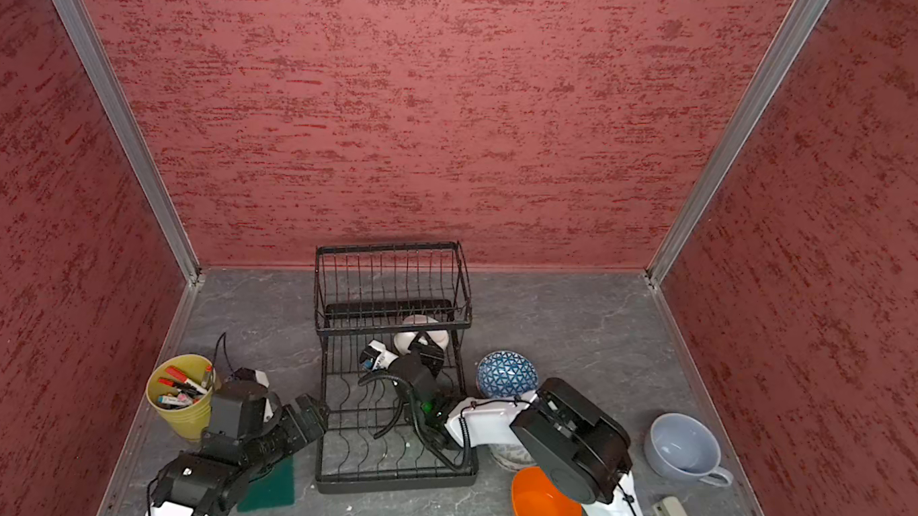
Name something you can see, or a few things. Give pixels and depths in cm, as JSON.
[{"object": "red handled tool in cup", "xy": [186, 387], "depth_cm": 90.3}, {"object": "green sponge cloth", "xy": [270, 489], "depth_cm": 87.3}]
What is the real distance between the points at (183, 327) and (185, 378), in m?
0.29
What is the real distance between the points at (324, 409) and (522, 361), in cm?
41.2
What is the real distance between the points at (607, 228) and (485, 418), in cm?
72.2
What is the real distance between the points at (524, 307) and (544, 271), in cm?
15.5
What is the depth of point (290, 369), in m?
1.05
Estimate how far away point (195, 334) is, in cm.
111.5
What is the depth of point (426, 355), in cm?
88.2
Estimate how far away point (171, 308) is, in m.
1.21
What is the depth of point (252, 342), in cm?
109.5
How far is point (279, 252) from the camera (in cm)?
123.9
